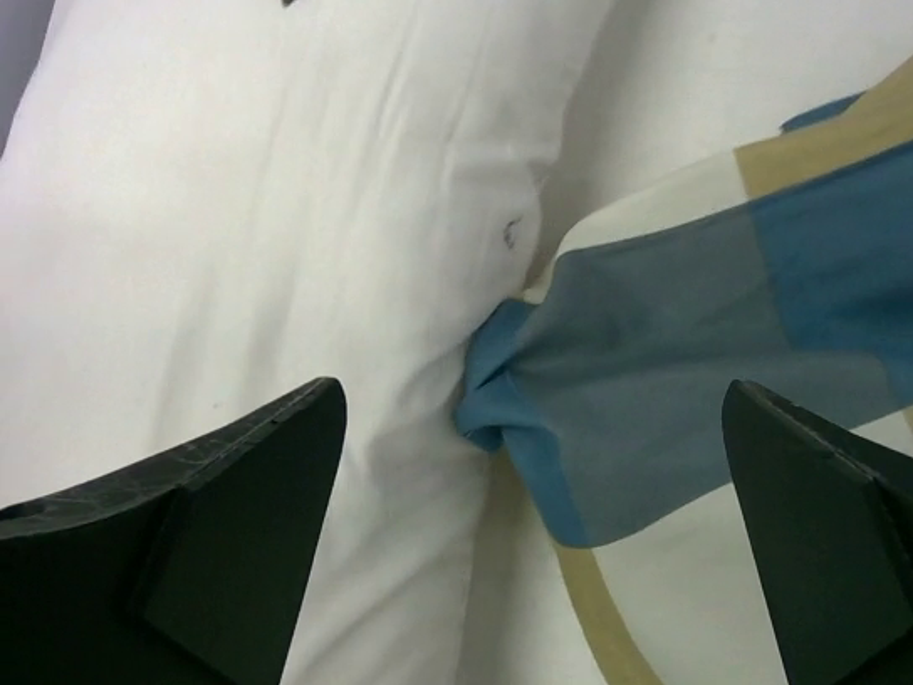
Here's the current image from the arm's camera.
**Gripper tips nearest to the pillowcase at (554, 386) or the pillow at (319, 168)?**
The pillowcase.

